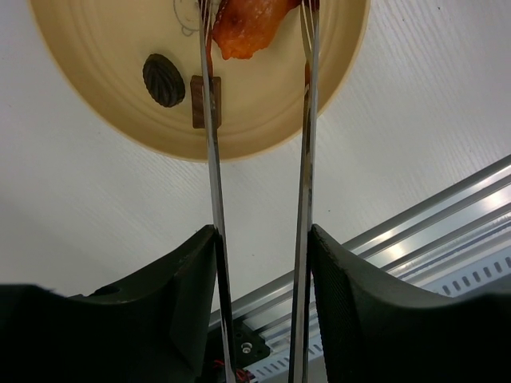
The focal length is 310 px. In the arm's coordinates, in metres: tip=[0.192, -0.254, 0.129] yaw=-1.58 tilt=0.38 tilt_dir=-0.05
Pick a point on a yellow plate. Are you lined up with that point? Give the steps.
Yellow plate: pixel (100, 40)
Going straight down, the gripper lands at: (260, 159)
Error right in the image ≈ -0.107 m
Error up in the image ≈ 0.082 m
Image right, in the arm's axes = (cos(yaw), sin(yaw)) = (cos(-1.58), sin(-1.58)) = (-0.009, -1.000)
Image up, in the arm's axes = (-sin(yaw), cos(yaw)) = (1.000, -0.009)
Move = error right · image right + error up · image up = -0.107 · (-0.009, -1.000) + 0.082 · (1.000, -0.009) = (0.083, 0.106) m
Goal = tip + move = (0.192, -0.254) + (0.083, 0.106) = (0.275, -0.148) m
Length of the move = √(0.083² + 0.106²) = 0.135 m
Lined up (within 0.02 m)? 0.135 ≥ 0.02, so no
